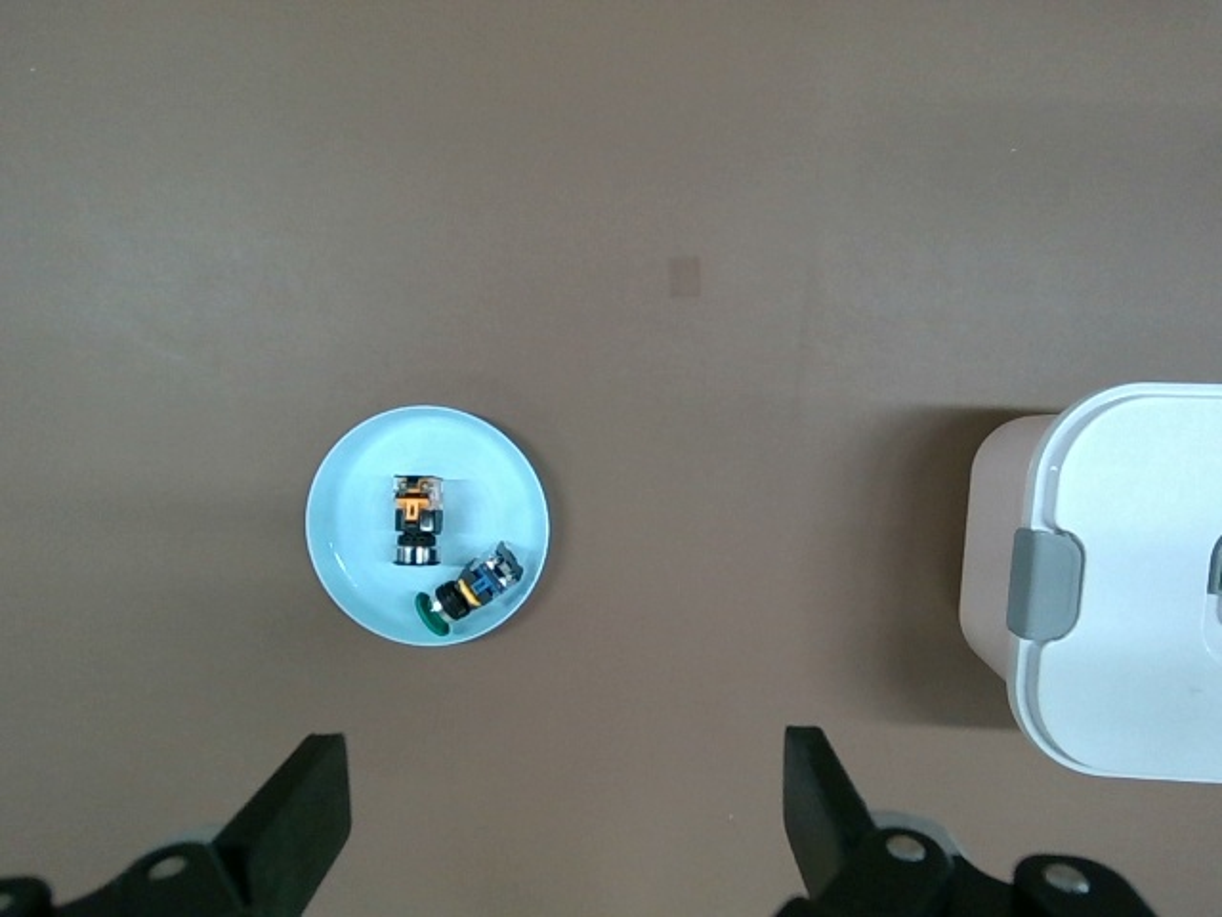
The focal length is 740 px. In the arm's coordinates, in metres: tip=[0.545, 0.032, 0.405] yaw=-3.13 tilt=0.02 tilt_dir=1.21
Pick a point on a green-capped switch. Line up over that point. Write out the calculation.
Green-capped switch: at (466, 591)
Where the gripper would land: (608, 491)
Offset right in the picture ≈ -0.105 m
Offset up in the picture ≈ -0.067 m
Picture right, in the arm's axes = (cos(yaw), sin(yaw)) = (cos(-3.13), sin(-3.13)) = (-1.000, -0.012)
Picture up, in the arm's axes = (-sin(yaw), cos(yaw)) = (0.012, -1.000)
Move = offset right × picture right + offset up × picture up = -0.105 × (-1.000, -0.012) + (-0.067) × (0.012, -1.000) = (0.104, 0.068) m
Goal = tip + move = (0.545, 0.032) + (0.104, 0.068) = (0.649, 0.100) m
Distance to move = √(0.104² + 0.068²) = 0.124 m
Already lined up (within 0.02 m)? 0.124 ≥ 0.02, so no
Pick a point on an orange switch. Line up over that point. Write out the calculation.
Orange switch: at (415, 520)
Where the gripper would land: (608, 491)
Offset right in the picture ≈ -0.140 m
Offset up in the picture ≈ -0.013 m
Picture right, in the arm's axes = (cos(yaw), sin(yaw)) = (cos(-3.13), sin(-3.13)) = (-1.000, -0.012)
Picture up, in the arm's axes = (-sin(yaw), cos(yaw)) = (0.012, -1.000)
Move = offset right × picture right + offset up × picture up = -0.140 × (-1.000, -0.012) + (-0.013) × (0.012, -1.000) = (0.140, 0.015) m
Goal = tip + move = (0.545, 0.032) + (0.140, 0.015) = (0.685, 0.047) m
Distance to move = √(0.140² + 0.015²) = 0.141 m
Already lined up (within 0.02 m)? 0.141 ≥ 0.02, so no
